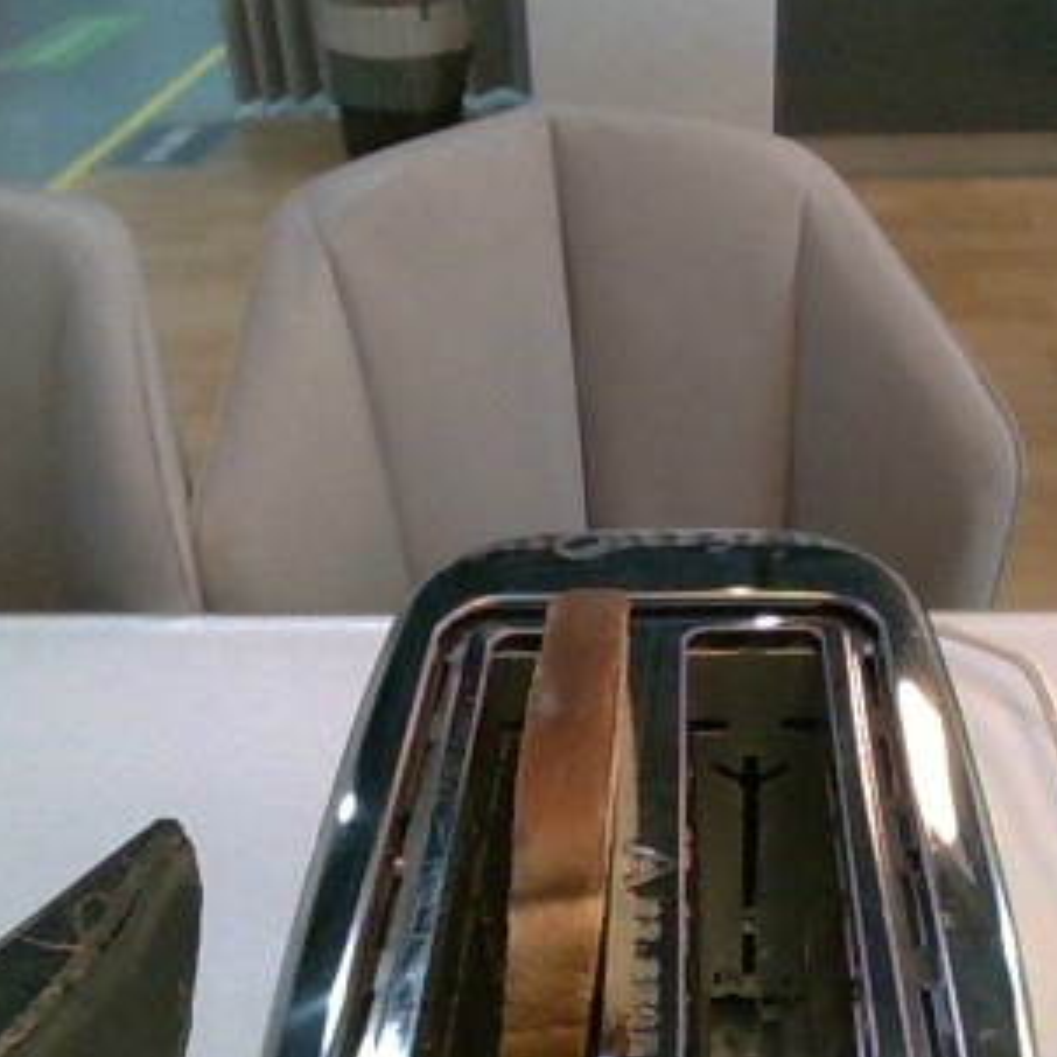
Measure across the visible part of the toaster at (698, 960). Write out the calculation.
Real size ≈ 15.0 cm
Edge pixels: (288, 960), (1020, 960)
Size in the image = 1020 − 288 = 732 px
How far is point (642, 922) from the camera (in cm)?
29.1
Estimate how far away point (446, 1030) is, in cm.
28.0
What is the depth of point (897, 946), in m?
0.288
